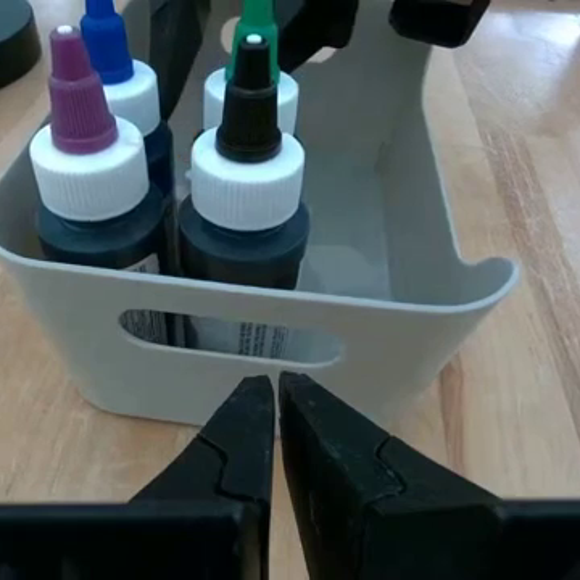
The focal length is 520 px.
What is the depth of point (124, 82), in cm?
14.9
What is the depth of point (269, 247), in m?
0.135
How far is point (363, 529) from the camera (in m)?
0.062
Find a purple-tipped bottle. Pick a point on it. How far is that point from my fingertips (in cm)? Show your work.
Where the fingertips would meet: pixel (271, 387), depth ≈ 11.0 cm
Purple-tipped bottle: pixel (102, 208), depth ≈ 13.3 cm
Forward = object depth − fingertip depth = 13.3 − 11.0 = 2.3 cm
Right of the fingertips ≈ -4.1 cm
Down from the fingertips ≈ -4.1 cm
Total distance = √(forward² + right² + down²) = √(2.3² + (-4.1)² + (-4.1)²) = 6.2 cm
